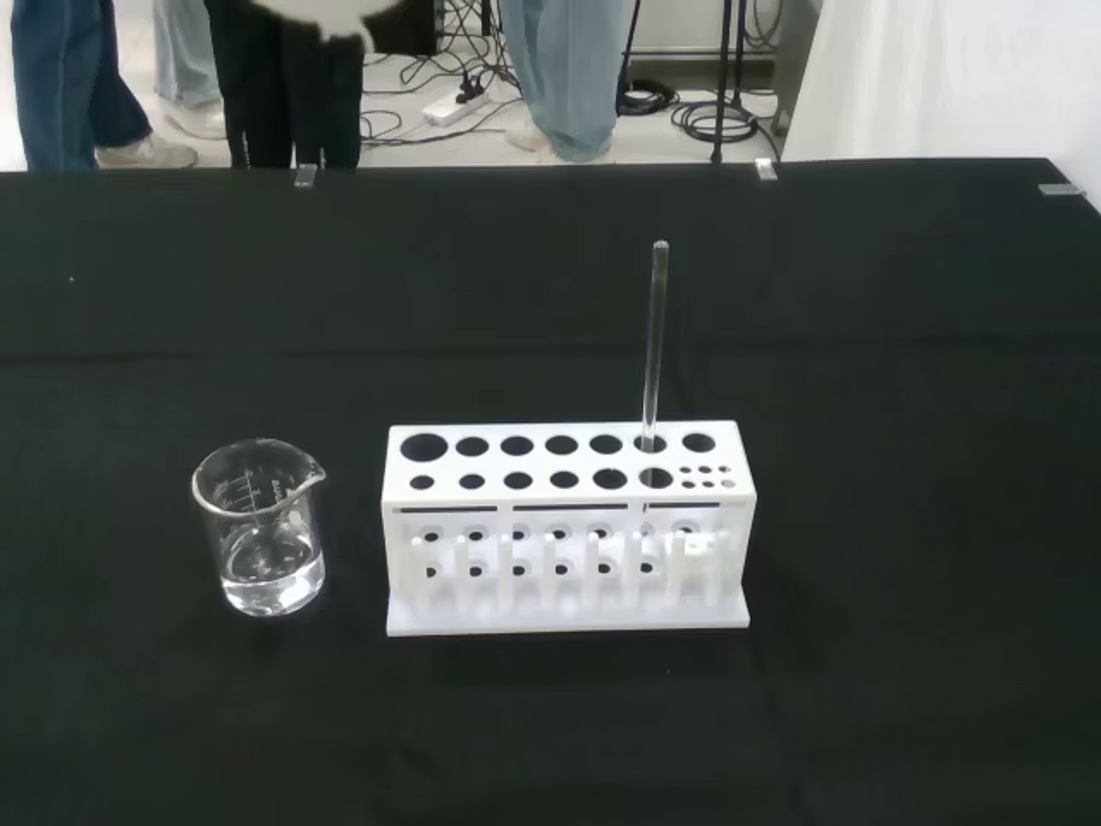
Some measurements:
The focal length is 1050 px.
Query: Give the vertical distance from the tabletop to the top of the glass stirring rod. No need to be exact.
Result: 24 centimetres
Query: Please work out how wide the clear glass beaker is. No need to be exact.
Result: 7 centimetres
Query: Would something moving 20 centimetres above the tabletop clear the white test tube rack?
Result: Yep
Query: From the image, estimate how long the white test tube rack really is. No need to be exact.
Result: 23 centimetres
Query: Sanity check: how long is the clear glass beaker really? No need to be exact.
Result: 11 centimetres
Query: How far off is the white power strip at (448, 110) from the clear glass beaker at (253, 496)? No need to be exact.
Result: 246 centimetres
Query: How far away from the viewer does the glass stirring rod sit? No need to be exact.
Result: 56 centimetres
